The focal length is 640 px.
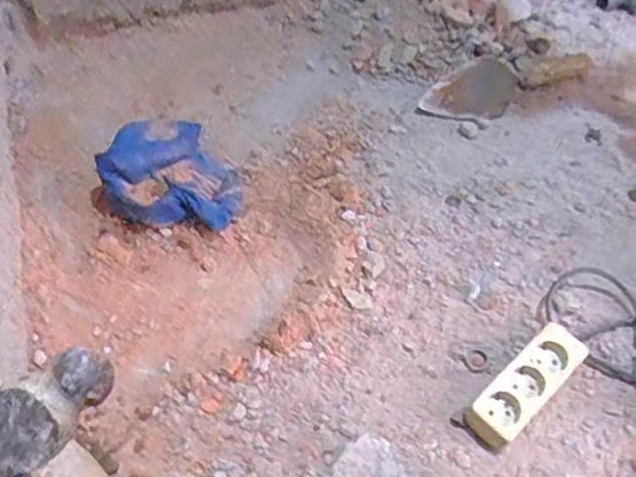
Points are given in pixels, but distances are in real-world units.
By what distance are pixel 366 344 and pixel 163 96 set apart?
1.818ft

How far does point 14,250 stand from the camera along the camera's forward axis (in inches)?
30.55

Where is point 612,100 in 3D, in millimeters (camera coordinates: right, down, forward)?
(479, -224, 1039)

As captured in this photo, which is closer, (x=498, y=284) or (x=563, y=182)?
(x=498, y=284)

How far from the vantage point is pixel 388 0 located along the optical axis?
1.08 m

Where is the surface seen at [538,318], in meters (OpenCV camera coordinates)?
(0.273, 0.099, 0.792)

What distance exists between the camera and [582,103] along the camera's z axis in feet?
3.39

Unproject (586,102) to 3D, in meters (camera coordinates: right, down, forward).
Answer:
(0.434, -0.220, 1.033)

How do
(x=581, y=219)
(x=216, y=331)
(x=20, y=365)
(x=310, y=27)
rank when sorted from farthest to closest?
(x=310, y=27), (x=581, y=219), (x=216, y=331), (x=20, y=365)

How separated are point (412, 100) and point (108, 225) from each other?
19.97 inches

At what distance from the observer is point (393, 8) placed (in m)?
1.08

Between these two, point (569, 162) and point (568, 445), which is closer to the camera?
point (568, 445)

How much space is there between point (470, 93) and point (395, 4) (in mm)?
211

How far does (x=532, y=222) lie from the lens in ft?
2.90

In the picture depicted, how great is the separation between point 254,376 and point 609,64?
79.6 cm

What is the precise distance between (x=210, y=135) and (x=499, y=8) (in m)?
0.56

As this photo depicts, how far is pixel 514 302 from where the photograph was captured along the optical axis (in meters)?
0.81

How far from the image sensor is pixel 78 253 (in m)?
0.85

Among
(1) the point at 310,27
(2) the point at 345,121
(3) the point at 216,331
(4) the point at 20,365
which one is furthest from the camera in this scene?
(1) the point at 310,27

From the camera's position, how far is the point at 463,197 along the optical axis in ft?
2.98

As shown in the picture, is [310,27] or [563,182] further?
[310,27]

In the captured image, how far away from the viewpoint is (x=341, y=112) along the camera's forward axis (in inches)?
40.21

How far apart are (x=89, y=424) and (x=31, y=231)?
304mm
